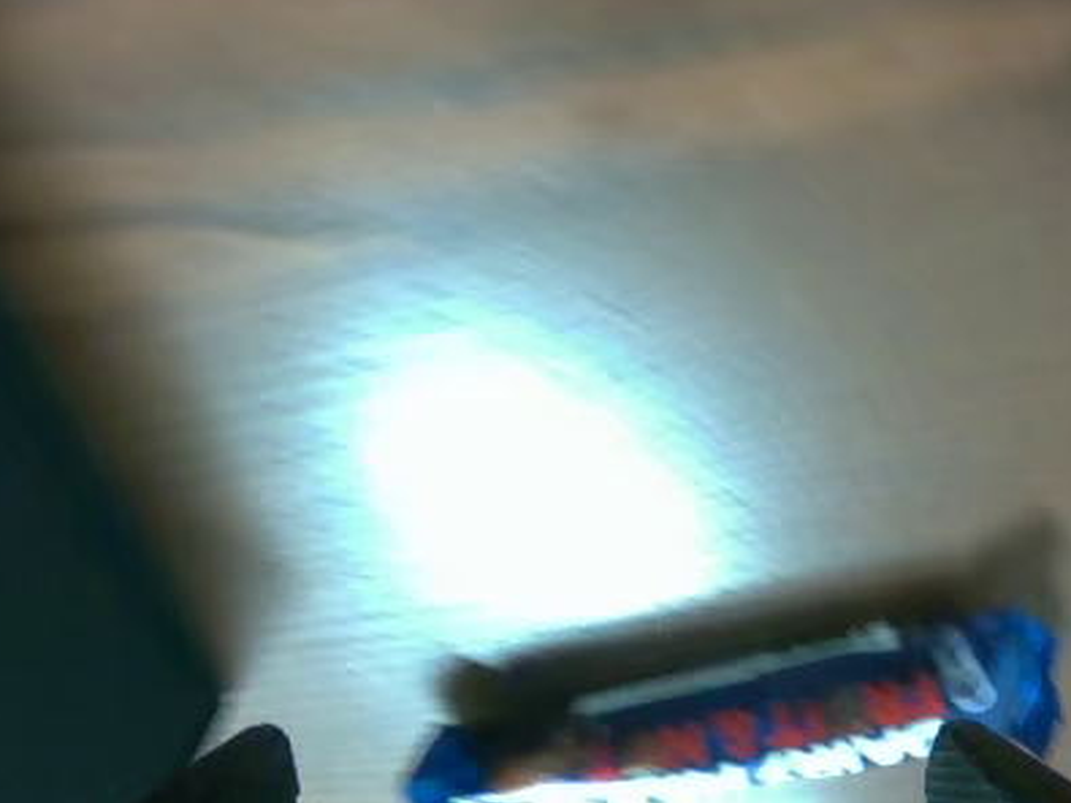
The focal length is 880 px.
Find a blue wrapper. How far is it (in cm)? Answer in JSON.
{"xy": [820, 709], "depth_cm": 18.1}
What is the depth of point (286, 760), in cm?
9.5
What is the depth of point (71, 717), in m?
0.169
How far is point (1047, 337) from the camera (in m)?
0.154
